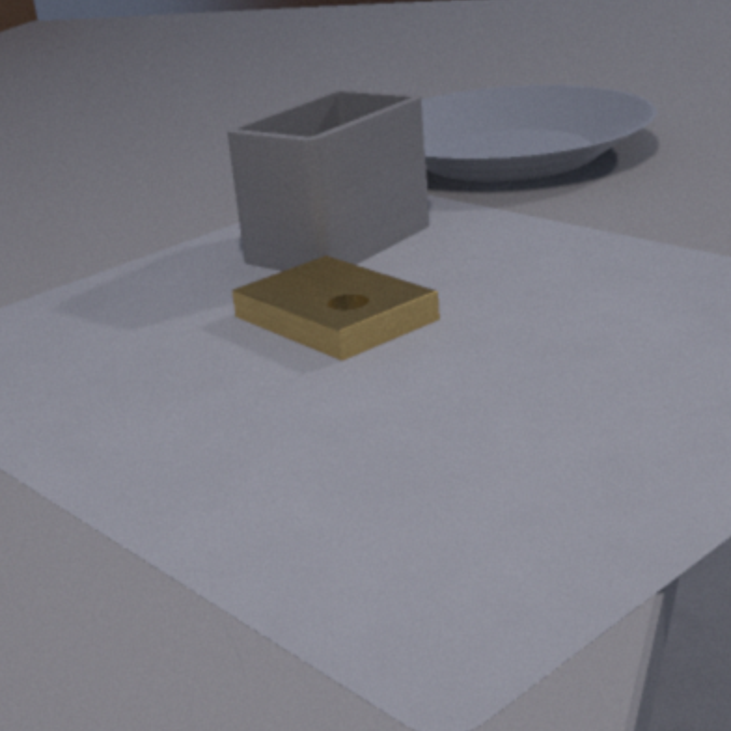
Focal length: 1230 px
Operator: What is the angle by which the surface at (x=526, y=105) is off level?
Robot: 33°
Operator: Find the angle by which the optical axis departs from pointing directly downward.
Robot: 66°
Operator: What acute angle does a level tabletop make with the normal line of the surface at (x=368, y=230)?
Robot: 0°
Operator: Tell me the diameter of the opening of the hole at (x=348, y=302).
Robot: 2 centimeters
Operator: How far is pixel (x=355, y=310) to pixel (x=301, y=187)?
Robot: 9 centimeters
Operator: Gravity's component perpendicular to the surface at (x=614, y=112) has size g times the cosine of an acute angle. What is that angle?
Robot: 33°
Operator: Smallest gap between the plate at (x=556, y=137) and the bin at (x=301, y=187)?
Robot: 4 centimeters
